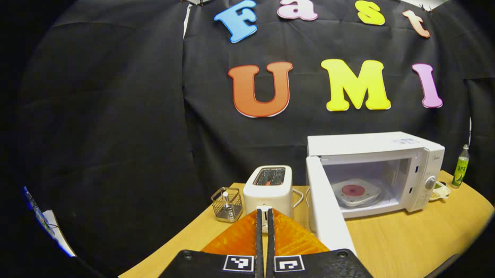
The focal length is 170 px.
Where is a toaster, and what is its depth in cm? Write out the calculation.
Position in the image: (268, 187)
Edge pixels: (243, 199), (292, 197)
Span in pixels = √((292 − 243)² + (199 − 197)²) = 49 px
True span ≈ 11.8 cm
Distance = focal length × true span / span in pixels = 170 × 11.8 / 49 = 40.9 cm
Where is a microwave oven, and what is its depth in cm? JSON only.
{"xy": [375, 173], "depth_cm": 52.6}
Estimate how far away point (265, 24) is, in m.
0.73
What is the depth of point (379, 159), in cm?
33.8
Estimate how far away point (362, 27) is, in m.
0.66
